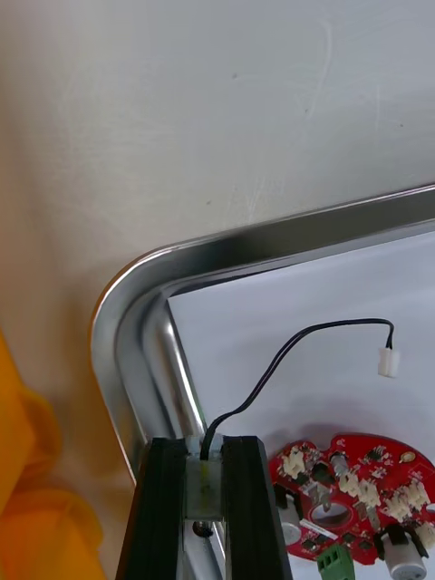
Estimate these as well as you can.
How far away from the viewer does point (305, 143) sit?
133mm.
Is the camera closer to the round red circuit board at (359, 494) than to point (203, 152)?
No.
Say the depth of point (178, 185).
137mm.
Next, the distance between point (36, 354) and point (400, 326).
159mm.
